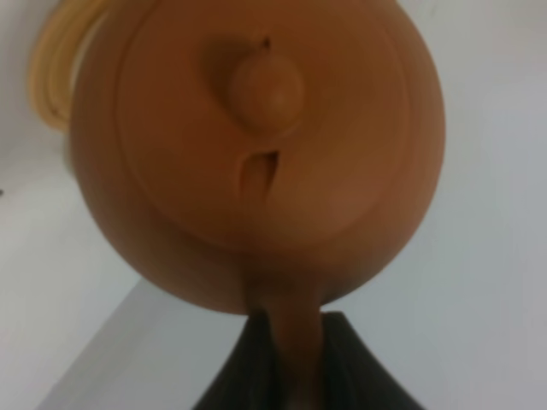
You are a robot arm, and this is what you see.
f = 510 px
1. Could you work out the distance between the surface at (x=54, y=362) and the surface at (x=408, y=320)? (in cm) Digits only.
27.8
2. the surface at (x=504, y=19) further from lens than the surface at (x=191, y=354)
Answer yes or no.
No.
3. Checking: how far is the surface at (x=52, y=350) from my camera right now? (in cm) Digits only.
36.5
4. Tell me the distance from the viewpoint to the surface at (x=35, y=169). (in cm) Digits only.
20.6
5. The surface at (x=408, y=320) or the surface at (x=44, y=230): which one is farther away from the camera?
surface at (x=408, y=320)
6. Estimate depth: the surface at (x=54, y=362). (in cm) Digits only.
38.6
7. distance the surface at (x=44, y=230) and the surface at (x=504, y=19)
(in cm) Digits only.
32.6
